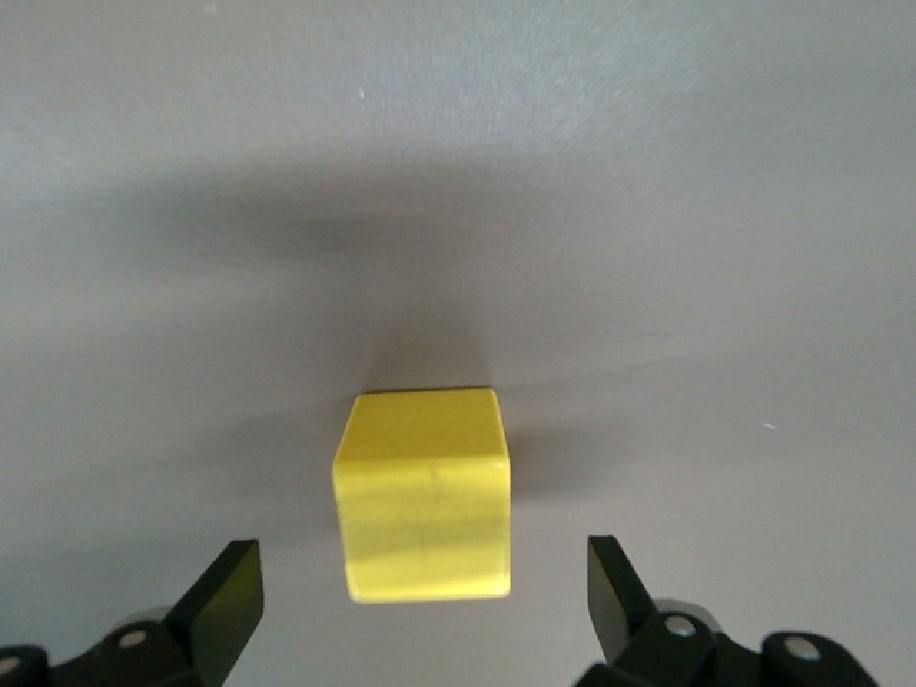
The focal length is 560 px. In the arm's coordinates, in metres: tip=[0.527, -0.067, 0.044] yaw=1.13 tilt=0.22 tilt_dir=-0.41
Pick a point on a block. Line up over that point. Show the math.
Block: pixel (425, 494)
Spot straight below the gripper: (425, 547)
Error right in the image ≈ 0.001 m
Error up in the image ≈ 0.018 m
Image right, in the arm's axes = (cos(yaw), sin(yaw)) = (cos(1.13), sin(1.13)) = (0.427, 0.904)
Image up, in the arm's axes = (-sin(yaw), cos(yaw)) = (-0.904, 0.427)
Move = error right * image right + error up * image up = 0.001 * (0.427, 0.904) + 0.018 * (-0.904, 0.427) = (-0.016, 0.009) m
Goal = tip + move = (0.527, -0.067) + (-0.016, 0.009) = (0.511, -0.058) m
Length of the move = sqrt((-0.016)^2 + 0.009^2) = 0.018 m
Lined up to begin with (within 0.02 m)? 0.018 < 0.02, so yes
